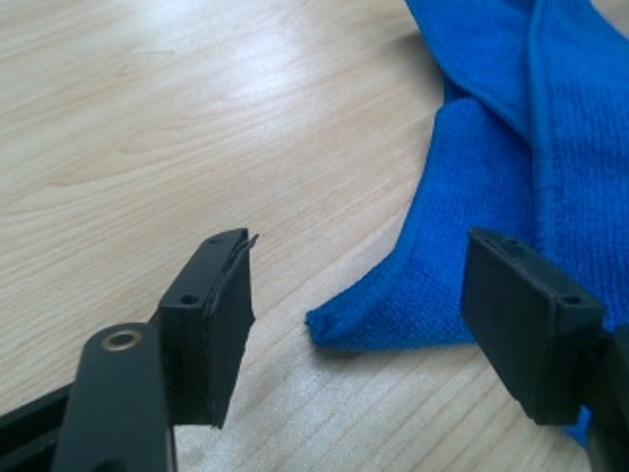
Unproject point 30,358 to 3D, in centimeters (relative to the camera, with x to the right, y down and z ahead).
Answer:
(-9.0, 3.9, 13.4)

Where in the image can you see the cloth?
[586, 166]

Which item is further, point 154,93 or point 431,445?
point 154,93

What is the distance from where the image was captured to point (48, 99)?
20.4 cm

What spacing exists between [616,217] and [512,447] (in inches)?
3.37

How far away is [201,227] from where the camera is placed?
16.3cm

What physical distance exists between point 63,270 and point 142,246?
28mm

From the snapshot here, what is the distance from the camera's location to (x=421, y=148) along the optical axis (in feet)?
0.618

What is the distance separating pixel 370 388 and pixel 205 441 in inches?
1.99

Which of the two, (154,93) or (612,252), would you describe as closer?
(612,252)

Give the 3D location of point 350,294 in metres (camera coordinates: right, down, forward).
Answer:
(0.012, 0.019, 0.143)

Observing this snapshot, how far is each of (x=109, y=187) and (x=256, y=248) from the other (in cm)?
6.9

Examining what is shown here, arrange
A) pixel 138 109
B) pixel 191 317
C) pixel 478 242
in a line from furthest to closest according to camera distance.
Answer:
1. pixel 138 109
2. pixel 478 242
3. pixel 191 317

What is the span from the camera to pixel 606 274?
0.431 ft

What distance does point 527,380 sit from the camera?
0.244 ft

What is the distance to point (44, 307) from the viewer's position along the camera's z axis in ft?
0.470

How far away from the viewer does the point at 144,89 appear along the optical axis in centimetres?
20.9

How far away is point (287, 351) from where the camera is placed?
137 millimetres
